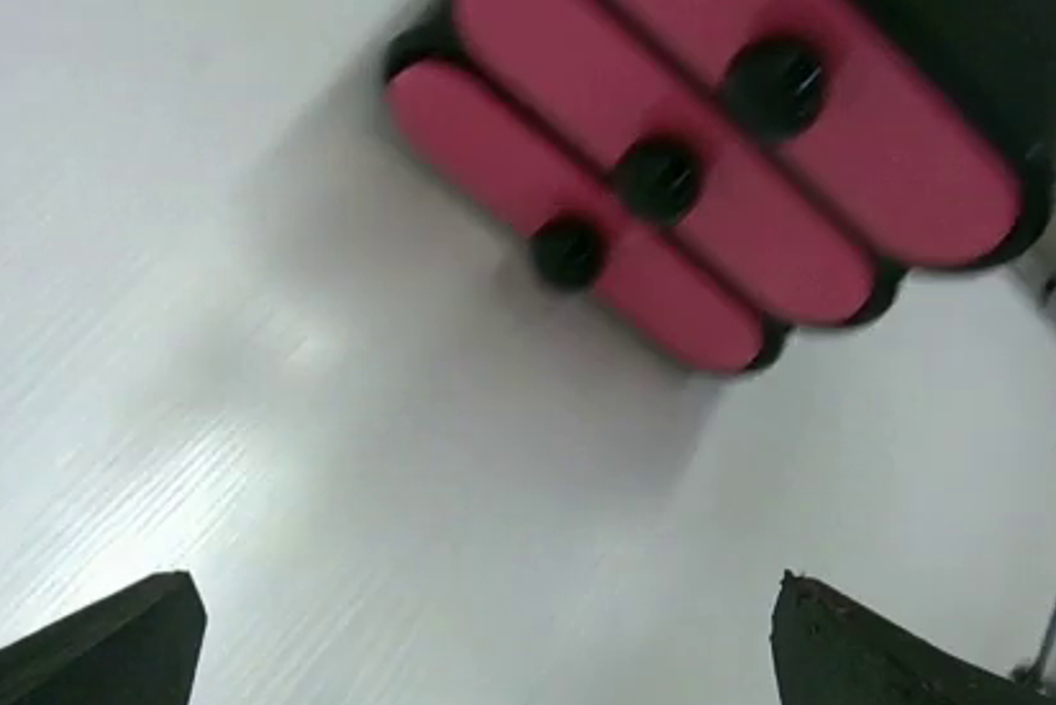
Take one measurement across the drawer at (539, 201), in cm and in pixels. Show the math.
True span ~ 18.0 cm
Edge pixels: (393, 77), (739, 370)
Span in the image = sqrt((739 - 393)**2 + (370 - 77)**2) = 453 px
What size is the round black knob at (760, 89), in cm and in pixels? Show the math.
True span ~ 2.9 cm
Edge pixels: (724, 89), (826, 89)
Span in the image = 826 - 724 = 102 px
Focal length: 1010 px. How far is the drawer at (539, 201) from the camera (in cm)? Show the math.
Distance = focal length * true span / span in the image = 1010 * 18.0 / 453 = 40.1 cm
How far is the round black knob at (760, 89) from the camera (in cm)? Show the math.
Distance = focal length * true span / span in the image = 1010 * 2.9 / 102 = 28.7 cm
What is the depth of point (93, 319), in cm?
33.1
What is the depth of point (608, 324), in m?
0.431
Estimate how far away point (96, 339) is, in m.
0.330
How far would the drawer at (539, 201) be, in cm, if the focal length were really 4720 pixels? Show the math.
Distance = focal length * true span / span in the image = 4720 * 18.0 / 453 = 187.5 cm
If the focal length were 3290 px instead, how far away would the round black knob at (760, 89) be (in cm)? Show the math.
Distance = focal length * true span / span in the image = 3290 * 2.9 / 102 = 93.5 cm
